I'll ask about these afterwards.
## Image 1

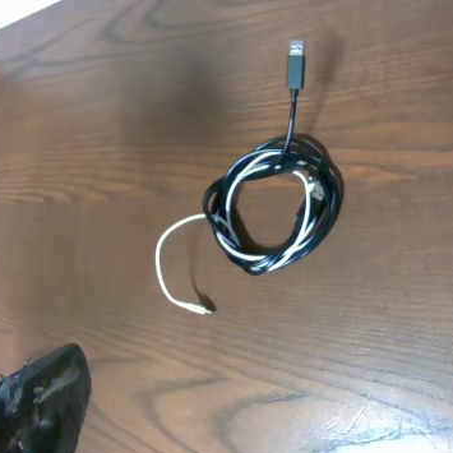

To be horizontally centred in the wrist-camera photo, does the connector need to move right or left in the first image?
left

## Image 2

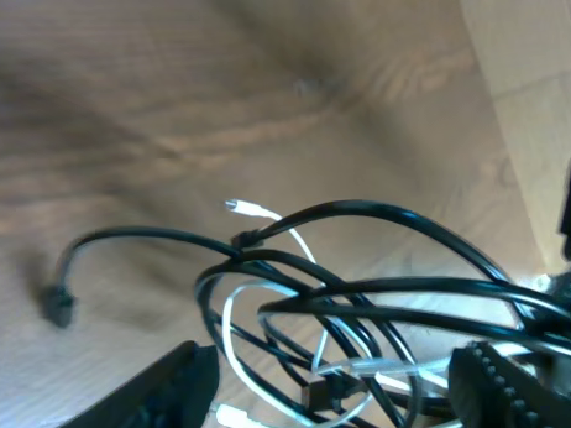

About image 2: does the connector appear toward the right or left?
left

